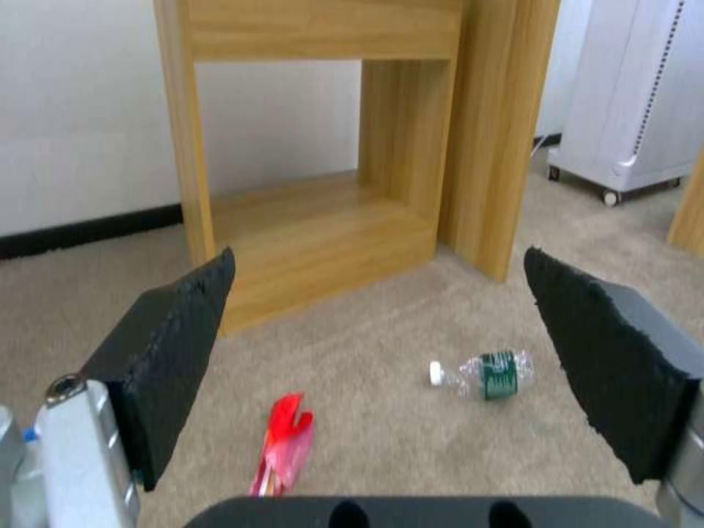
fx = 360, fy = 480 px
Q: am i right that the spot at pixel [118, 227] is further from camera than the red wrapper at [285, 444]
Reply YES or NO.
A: YES
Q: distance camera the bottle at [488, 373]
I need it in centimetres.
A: About 58.5 centimetres.
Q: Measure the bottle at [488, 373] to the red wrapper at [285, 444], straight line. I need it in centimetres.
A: Approximately 33.4 centimetres.
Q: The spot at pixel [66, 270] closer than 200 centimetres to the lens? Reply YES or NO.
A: YES
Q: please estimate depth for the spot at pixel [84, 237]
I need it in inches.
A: 38.0 inches or so.
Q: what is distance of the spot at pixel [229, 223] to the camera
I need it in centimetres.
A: About 88.5 centimetres from the camera.
